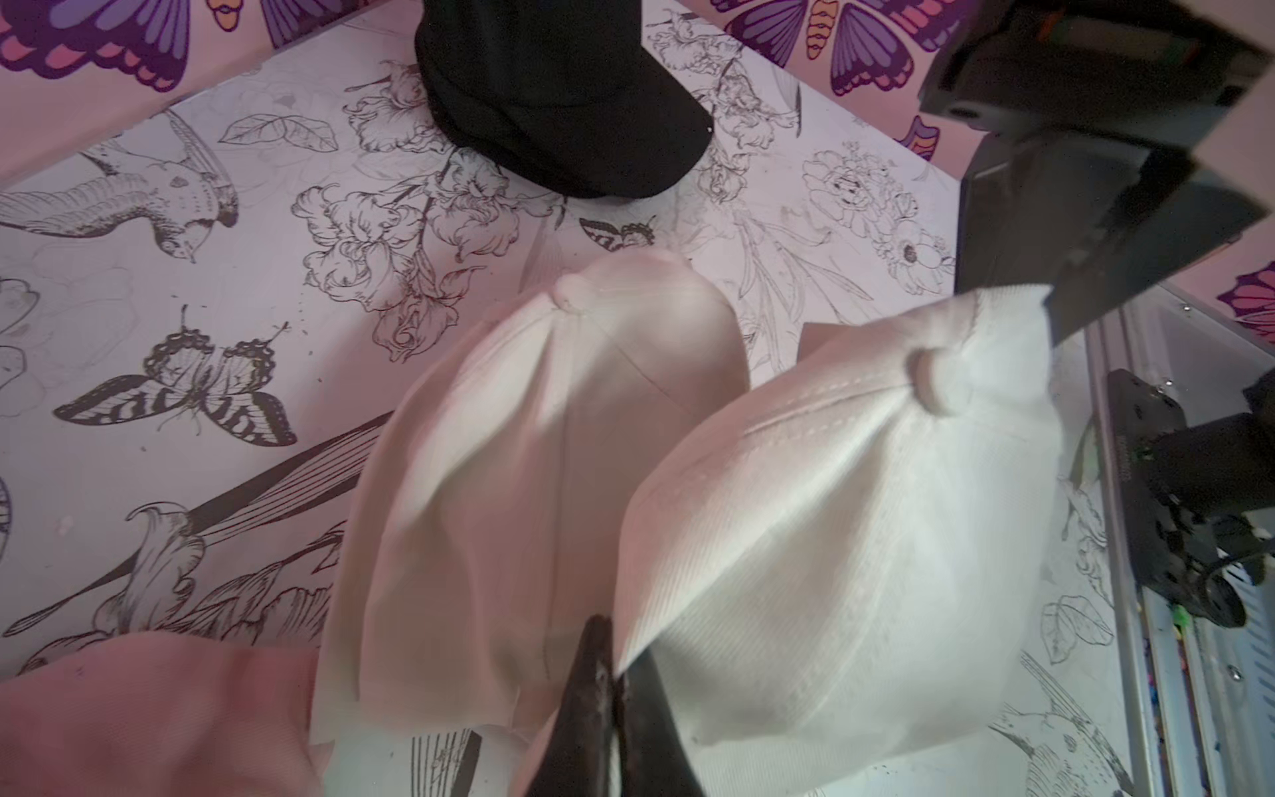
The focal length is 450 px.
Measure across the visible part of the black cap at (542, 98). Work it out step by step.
True size ≈ 21.4 cm
Edge pixels: (428, 98), (694, 98)
Apparent size = 694 − 428 = 266 px
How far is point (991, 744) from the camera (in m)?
0.25
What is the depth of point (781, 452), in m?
0.09
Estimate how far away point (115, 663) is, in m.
0.15
